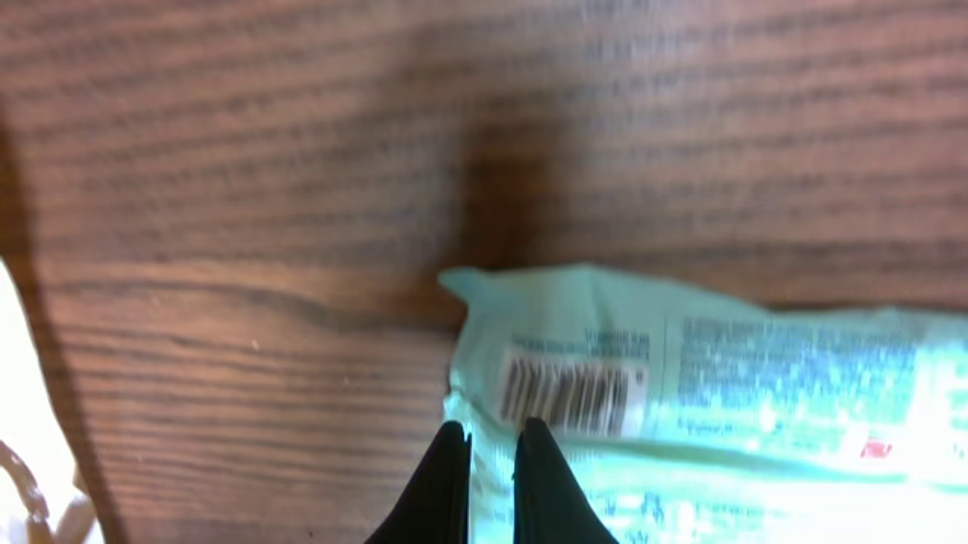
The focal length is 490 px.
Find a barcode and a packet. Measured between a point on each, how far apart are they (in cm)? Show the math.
Barcode: at (572, 395), depth ~ 9.6 cm
Packet: at (758, 425), depth ~ 9.5 cm
Offset across the image ~ 3.6 cm
Depth offset = 9.6 - 9.5 = 0.1 cm
Straight-line distance = sqrt(offset across the image**2 + depth offset**2) = sqrt(3.6**2 + 0.1**2) = 3.6 cm
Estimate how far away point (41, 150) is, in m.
0.109
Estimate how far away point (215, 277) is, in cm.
11.4
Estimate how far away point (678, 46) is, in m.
0.095
